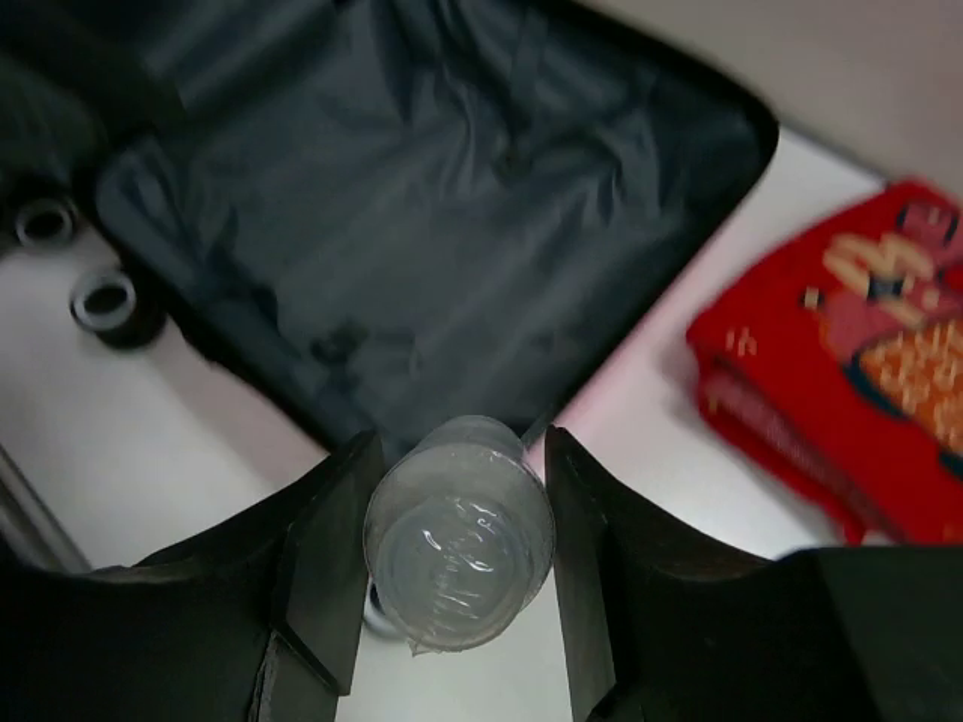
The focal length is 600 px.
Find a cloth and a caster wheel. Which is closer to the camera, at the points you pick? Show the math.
Cloth: at (831, 349), depth ≈ 41.7 cm
Caster wheel: at (112, 307), depth ≈ 47.9 cm
Comparison: 41.7 < 47.9
Closer: cloth
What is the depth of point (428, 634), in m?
0.11
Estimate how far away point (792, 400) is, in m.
0.40
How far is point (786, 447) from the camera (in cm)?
40.0
